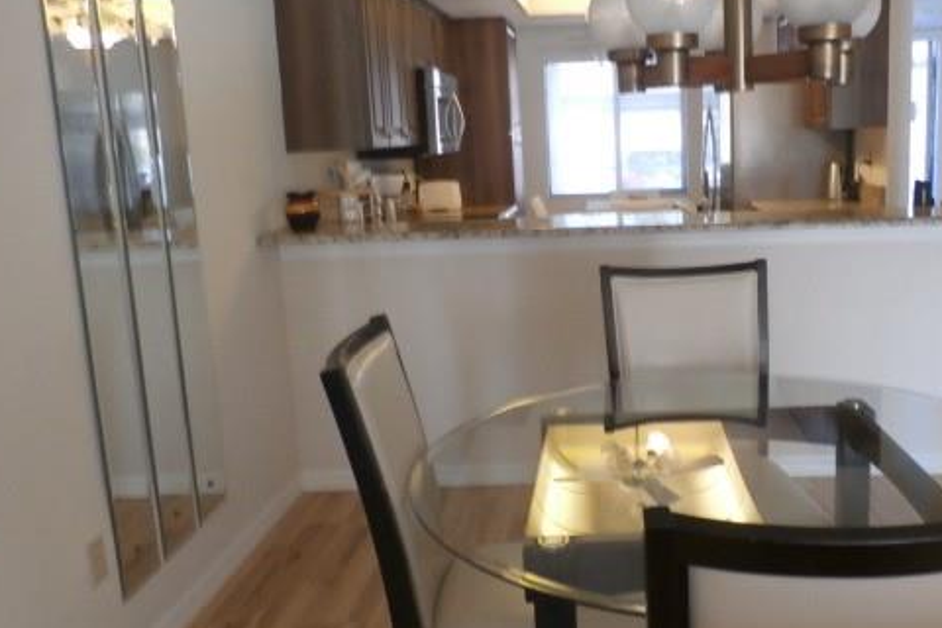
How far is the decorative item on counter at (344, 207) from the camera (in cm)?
374.8
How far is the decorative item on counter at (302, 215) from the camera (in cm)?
355.8
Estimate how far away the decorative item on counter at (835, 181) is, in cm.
392.8
